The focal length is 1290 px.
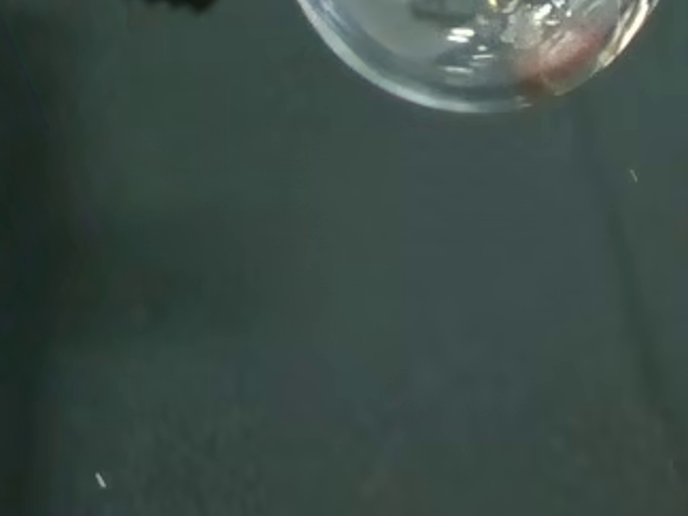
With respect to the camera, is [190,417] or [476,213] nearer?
[190,417]

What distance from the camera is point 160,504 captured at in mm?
321

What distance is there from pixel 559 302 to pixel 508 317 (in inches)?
0.56

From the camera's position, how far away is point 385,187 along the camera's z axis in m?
0.377

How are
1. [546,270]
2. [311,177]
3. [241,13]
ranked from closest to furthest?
1. [546,270]
2. [311,177]
3. [241,13]

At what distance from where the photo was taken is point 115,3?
0.452 metres

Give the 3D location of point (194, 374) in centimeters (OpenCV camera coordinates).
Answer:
(-3.9, 3.1, 34.5)

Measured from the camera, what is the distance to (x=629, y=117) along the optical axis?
381mm

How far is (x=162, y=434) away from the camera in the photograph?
33.4 centimetres

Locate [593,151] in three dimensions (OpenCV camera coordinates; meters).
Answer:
(0.073, -0.031, 0.374)

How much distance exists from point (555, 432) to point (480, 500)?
2.6cm

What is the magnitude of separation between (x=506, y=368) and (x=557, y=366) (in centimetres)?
1.3

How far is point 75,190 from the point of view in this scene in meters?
0.395

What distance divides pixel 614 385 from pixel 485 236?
0.060m

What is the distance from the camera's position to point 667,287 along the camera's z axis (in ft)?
1.114

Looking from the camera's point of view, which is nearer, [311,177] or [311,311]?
[311,311]

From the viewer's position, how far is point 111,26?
17.48 inches

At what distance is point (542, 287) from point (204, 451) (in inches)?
3.88

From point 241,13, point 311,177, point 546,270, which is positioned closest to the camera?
point 546,270

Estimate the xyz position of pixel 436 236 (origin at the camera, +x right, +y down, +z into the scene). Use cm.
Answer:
(2.6, -0.6, 36.3)

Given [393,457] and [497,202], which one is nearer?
[393,457]

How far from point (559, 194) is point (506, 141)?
0.088 ft

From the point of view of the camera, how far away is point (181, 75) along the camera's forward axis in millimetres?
423
